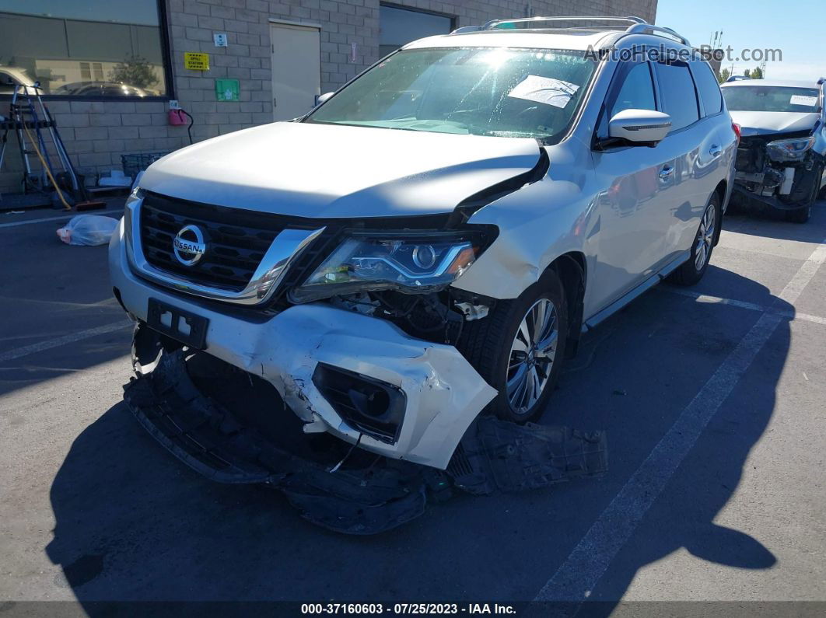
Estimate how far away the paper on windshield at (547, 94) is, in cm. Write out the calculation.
Edges: (508, 95), (578, 87)
Actual size ≈ 38.5 cm
Apparent size = √((578 - 508)² + (95 - 87)²) = 70 px
Focal length ≈ 670 px
Depth = focal length · actual size / apparent size = 670 · 38.5 / 70 = 368.5 cm
